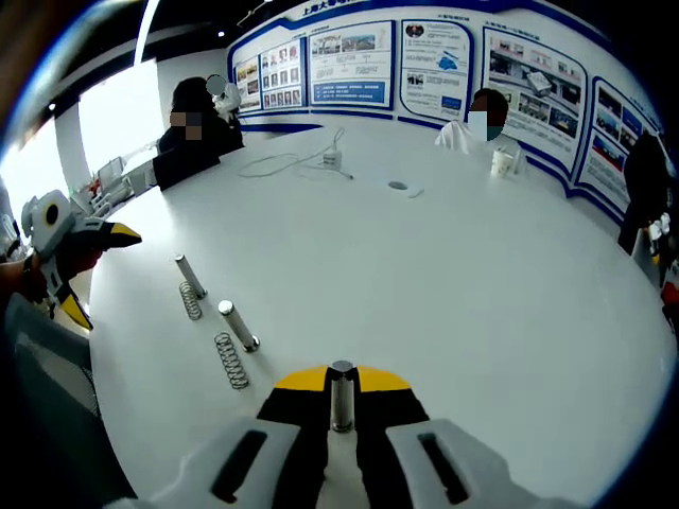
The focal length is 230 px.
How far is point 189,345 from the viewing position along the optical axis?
168 millimetres

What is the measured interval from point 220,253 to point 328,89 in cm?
268.1

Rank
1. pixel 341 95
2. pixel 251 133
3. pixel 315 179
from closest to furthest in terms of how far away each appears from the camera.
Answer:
pixel 315 179 → pixel 341 95 → pixel 251 133

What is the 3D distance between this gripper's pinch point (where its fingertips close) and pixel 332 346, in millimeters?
55

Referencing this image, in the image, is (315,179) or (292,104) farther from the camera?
(292,104)

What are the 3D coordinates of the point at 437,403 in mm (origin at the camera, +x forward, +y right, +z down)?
(137, 73, 110)

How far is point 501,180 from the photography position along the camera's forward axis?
53.5 centimetres

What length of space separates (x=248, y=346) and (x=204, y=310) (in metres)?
0.078

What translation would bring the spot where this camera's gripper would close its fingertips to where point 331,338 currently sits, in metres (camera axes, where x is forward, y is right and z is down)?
(0.058, -0.014, 0.004)

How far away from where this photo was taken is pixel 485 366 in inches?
6.11

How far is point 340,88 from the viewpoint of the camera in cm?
195.4

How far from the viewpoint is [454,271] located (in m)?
0.244

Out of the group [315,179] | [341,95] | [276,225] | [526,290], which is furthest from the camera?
[341,95]

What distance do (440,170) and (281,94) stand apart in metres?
3.142

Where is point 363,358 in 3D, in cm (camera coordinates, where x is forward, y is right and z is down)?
(17.0, 1.6, 7.9)

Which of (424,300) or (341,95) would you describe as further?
(341,95)

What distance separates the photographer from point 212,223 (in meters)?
0.326

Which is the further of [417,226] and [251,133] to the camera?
[251,133]

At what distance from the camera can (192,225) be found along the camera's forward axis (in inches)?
12.85

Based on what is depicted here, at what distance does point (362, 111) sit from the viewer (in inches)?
79.17

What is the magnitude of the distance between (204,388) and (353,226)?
0.875 feet

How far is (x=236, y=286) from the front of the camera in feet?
0.741

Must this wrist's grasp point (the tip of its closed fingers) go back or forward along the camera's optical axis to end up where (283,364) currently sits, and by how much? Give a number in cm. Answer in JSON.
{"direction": "forward", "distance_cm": 3.9}

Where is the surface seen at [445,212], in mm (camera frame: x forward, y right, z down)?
(349, 173, -84)

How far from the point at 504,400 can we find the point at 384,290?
165 millimetres

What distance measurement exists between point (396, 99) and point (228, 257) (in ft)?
7.272

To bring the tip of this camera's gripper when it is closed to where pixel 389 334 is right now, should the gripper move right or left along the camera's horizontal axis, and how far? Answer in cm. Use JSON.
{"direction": "right", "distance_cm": 3.7}
